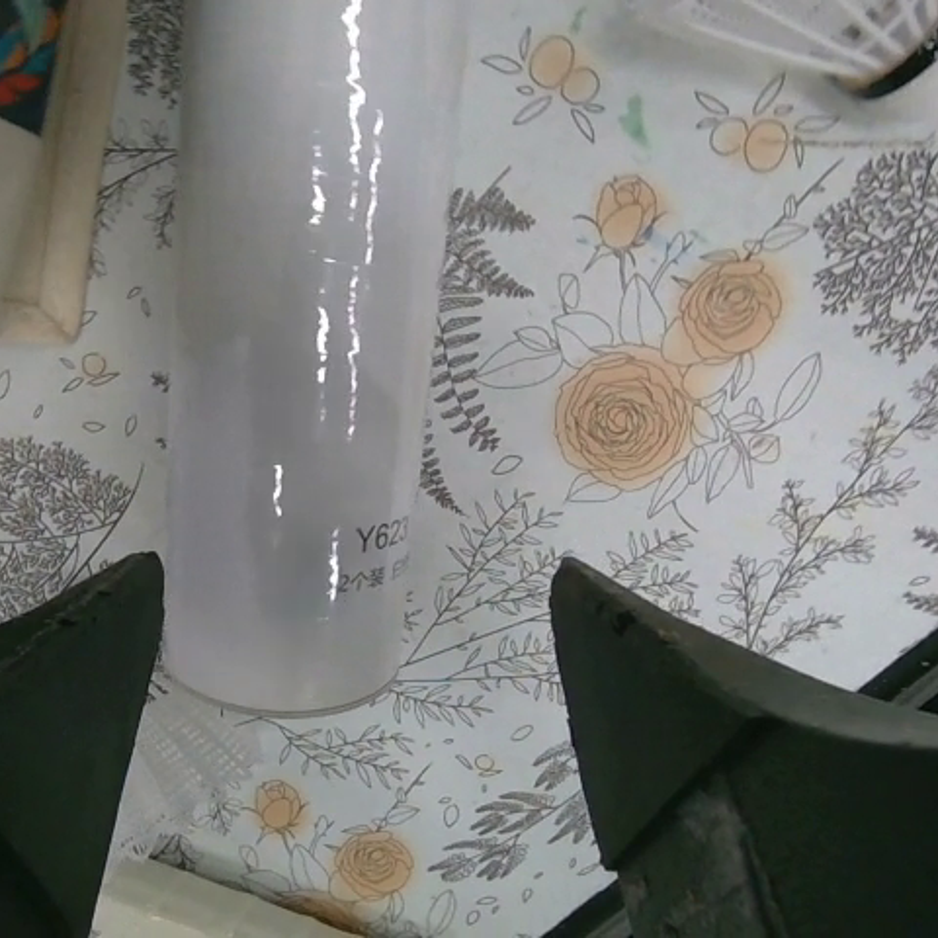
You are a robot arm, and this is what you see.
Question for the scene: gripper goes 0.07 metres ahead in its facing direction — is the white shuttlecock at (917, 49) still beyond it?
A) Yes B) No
A) Yes
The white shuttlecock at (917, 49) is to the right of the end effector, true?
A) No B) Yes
B) Yes
